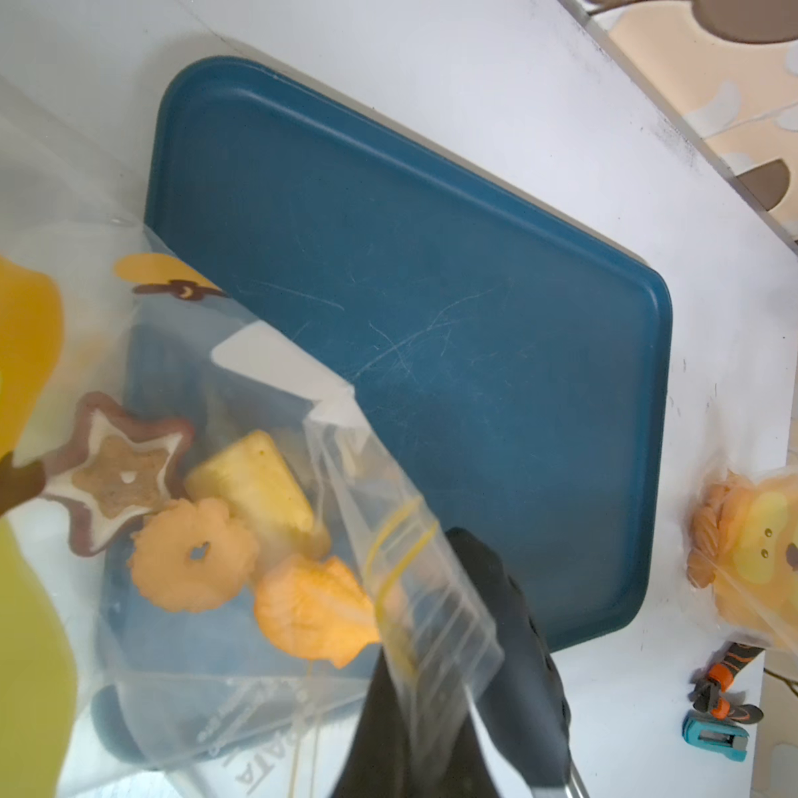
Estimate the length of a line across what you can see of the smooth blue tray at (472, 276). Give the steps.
True span ~ 40.4 cm
Edges: (218, 56), (655, 514)
Span in pixels = sqrt((655 - 218)**2 + (514 - 56)**2) = 633 px
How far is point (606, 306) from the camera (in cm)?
33.4
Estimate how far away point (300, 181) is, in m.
0.201
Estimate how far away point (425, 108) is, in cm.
24.2
